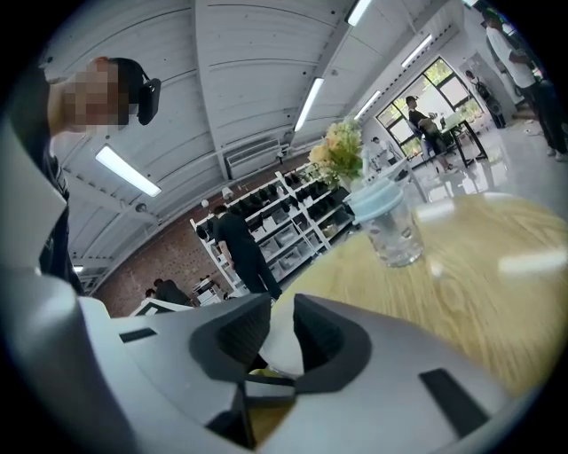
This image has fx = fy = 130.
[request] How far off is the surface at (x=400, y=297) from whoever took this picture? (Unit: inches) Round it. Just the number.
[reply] 6
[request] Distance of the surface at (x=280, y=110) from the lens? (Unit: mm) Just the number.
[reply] 2222
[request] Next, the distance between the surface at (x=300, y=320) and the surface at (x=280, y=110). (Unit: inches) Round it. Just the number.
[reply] 129
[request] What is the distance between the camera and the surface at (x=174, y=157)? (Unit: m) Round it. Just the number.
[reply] 1.73
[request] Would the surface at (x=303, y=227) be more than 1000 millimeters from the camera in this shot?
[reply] yes
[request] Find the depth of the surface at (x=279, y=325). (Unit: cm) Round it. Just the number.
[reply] 26
